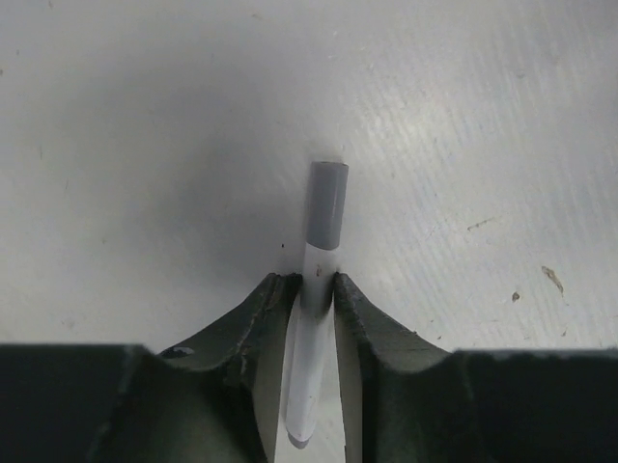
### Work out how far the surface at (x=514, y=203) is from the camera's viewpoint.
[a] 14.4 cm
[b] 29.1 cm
[a]

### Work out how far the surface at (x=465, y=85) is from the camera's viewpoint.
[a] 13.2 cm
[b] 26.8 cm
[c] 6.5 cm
[a]

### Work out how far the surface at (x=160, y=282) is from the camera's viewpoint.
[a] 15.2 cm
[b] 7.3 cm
[a]

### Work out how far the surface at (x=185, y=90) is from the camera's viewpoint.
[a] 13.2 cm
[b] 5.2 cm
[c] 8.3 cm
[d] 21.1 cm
[a]

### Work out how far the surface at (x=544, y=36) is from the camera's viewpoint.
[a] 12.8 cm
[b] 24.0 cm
[a]

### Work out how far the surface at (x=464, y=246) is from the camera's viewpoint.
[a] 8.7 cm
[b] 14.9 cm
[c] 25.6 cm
[b]

